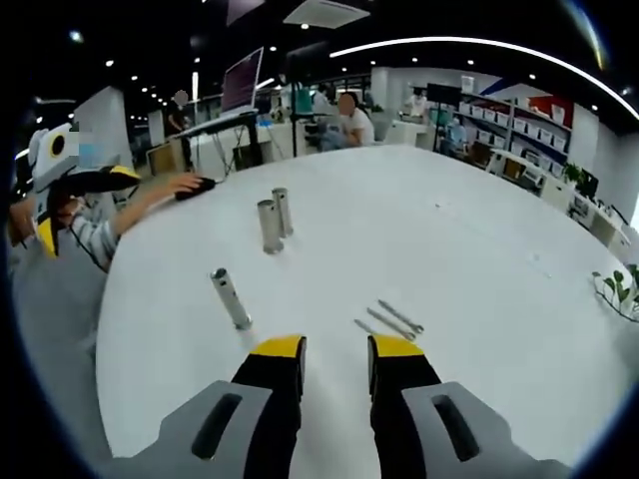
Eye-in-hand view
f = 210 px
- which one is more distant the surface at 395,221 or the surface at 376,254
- The surface at 395,221.
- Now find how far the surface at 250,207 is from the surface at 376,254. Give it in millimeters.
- 243 millimeters.
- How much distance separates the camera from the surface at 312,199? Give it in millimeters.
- 381 millimeters.
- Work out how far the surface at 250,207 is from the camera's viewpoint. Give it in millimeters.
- 361 millimeters.
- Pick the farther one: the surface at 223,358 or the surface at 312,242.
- The surface at 312,242.
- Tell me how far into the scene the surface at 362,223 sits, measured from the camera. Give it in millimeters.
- 312 millimeters.
